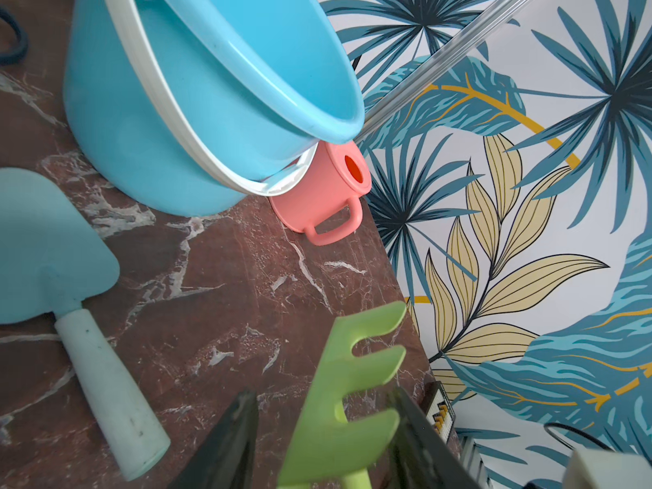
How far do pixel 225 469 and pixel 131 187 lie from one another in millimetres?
229

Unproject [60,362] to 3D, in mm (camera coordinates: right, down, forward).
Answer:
(-172, 72, 174)

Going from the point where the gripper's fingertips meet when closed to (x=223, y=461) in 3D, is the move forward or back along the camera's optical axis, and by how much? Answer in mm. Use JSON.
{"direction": "back", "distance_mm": 32}

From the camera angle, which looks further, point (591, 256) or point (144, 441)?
point (591, 256)

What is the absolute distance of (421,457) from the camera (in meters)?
0.066

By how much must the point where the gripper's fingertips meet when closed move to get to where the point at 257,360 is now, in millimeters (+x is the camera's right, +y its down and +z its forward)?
(-68, 60, 182)

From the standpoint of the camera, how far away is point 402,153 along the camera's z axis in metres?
0.695

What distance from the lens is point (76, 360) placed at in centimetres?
16.8

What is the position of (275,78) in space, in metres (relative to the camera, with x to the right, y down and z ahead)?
(-0.026, -0.080, 0.139)

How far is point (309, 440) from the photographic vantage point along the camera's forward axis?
0.088 m

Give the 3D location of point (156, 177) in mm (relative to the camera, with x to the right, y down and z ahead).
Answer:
(-132, -49, 210)

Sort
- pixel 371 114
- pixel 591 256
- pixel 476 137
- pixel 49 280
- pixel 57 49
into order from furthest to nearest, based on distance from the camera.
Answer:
pixel 371 114
pixel 476 137
pixel 591 256
pixel 57 49
pixel 49 280

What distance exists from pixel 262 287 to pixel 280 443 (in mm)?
147

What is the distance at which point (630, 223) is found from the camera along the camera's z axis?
460mm

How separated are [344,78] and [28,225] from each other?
0.274 meters

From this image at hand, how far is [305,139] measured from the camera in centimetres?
20.3

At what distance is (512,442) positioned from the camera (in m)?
0.558

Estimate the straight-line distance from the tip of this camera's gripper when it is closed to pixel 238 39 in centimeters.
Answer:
14.7

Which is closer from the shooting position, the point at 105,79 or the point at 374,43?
the point at 105,79

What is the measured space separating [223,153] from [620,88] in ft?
2.165

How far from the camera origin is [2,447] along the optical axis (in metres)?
0.143

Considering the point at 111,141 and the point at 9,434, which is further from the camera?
the point at 111,141

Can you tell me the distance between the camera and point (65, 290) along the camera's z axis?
0.182 metres

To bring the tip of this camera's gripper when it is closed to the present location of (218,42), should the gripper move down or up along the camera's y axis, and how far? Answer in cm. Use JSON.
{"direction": "up", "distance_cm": 13.5}

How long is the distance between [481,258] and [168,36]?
62.3cm

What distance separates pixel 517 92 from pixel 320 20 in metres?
0.488

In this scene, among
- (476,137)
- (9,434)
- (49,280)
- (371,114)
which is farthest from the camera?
(371,114)
